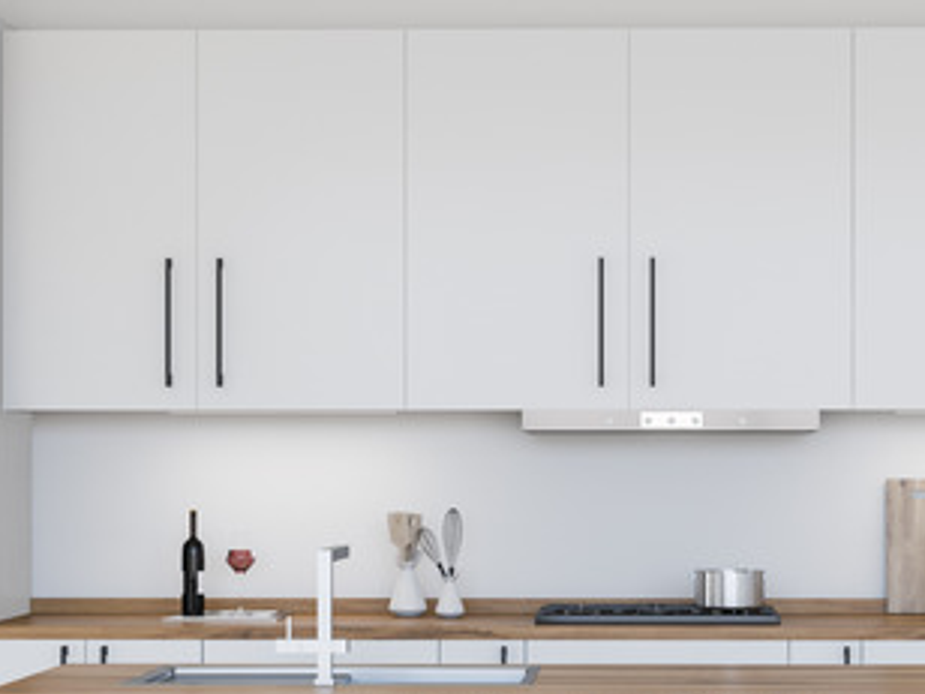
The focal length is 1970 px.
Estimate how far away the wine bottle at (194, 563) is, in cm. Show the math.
Edges: (193, 508), (193, 618)
True size ≈ 31.7 cm
Size in pixels = 618 - 508 = 110 px
Distance from the camera = focal length · true size / size in pixels = 1970 · 31.7 / 110 = 567.7 cm
